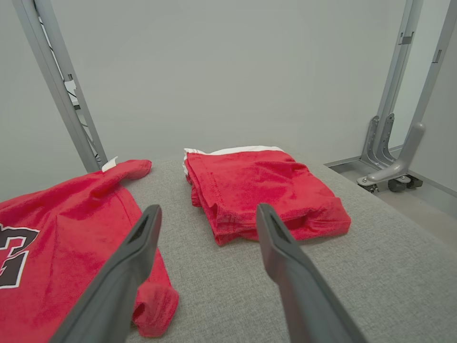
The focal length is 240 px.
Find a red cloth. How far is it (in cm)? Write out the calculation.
Pixel: (238, 180)
Endpoints: (191, 199), (330, 190)
Apparent size = sqrt((330 - 191)^2 + (199 - 190)^2) = 139 px
True size ≈ 14.5 cm
Depth = focal length * true size / apparent size = 240 * 14.5 / 139 = 25.0 cm
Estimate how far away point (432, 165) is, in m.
0.689
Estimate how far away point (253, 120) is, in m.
0.744
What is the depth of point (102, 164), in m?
0.685
